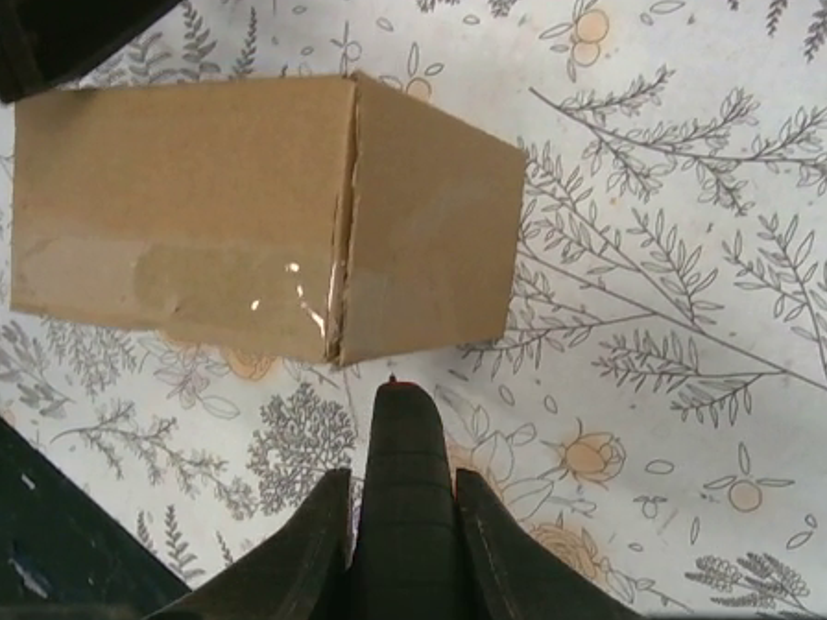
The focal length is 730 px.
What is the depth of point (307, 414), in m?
0.28
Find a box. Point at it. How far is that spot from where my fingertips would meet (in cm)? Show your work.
Where the fingertips would meet: at (407, 487), depth ≈ 14.9 cm
Box: at (296, 218), depth ≈ 15.5 cm
Forward = object depth - fingertip depth = 15.5 - 14.9 = 0.6 cm
Right of the fingertips ≈ -2.4 cm
Down from the fingertips ≈ -5.7 cm
Distance = √(forward² + right² + down²) = √(0.6² + (-2.4)² + (-5.7)²) = 6.2 cm
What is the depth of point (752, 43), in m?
0.20
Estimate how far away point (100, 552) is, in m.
0.35
